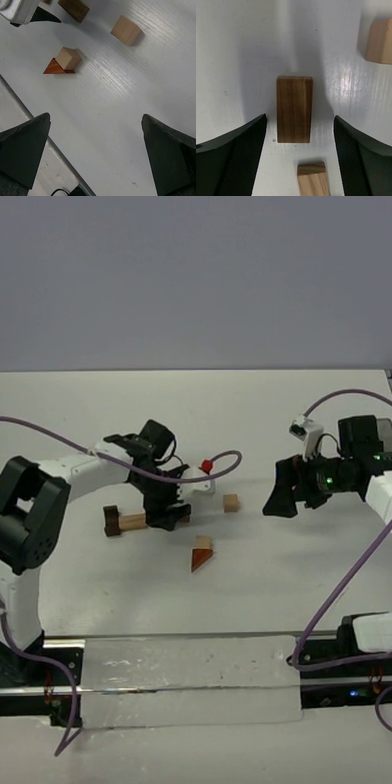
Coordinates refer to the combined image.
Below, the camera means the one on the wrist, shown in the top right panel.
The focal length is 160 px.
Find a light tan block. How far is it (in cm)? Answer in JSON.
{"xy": [313, 180], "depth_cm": 16.0}
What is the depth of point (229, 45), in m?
0.130
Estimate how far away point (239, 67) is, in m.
0.136
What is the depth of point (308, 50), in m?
0.133
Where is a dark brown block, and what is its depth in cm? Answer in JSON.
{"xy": [295, 108], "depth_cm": 13.4}
